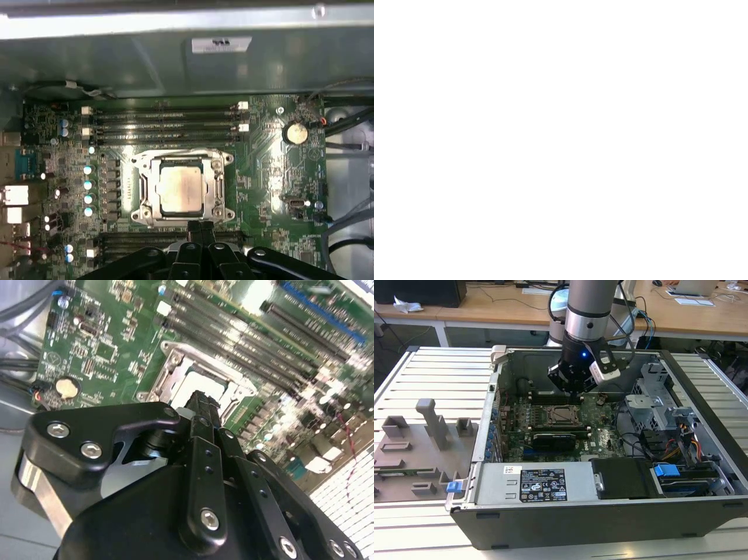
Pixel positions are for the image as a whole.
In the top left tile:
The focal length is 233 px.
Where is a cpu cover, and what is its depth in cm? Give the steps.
Position in the image: (217, 188)
Endpoints: (139, 188), (224, 186)
Span in pixels = sqrt((224 - 139)^2 + (188 - 186)^2) = 85 px
Real span: about 8.2 cm
Distance from the camera = focal length * real span / span in pixels = 233 * 8.2 / 85 = 22.5 cm
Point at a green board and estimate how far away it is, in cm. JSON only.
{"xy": [275, 169], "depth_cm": 22.8}
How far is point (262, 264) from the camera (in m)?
0.10
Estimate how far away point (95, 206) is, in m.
0.23
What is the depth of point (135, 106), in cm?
23.3
